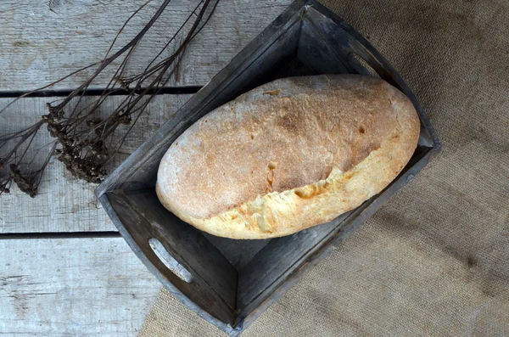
Width-wise, the crusty bread loaf near (288,156) comes in at 0.150 metres.
The camera sees the crusty bread loaf near (288,156) at a depth of 0.686 metres.
Physically, the crusty bread loaf near (288,156) is about 0.275 metres in length.
